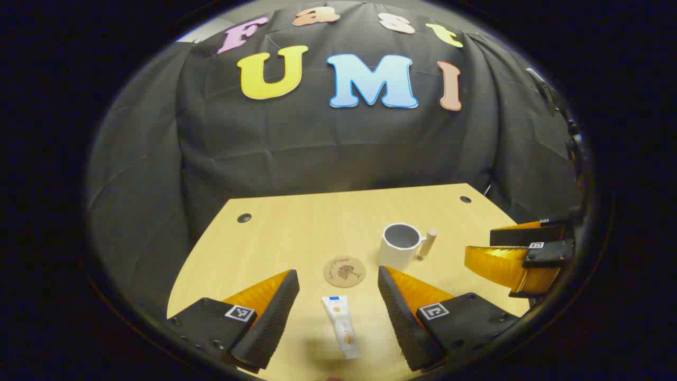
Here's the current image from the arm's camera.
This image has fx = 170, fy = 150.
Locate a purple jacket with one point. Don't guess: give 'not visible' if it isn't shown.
not visible
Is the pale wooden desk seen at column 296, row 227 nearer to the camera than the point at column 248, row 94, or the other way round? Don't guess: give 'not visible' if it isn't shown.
the pale wooden desk seen at column 296, row 227
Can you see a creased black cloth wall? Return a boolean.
true
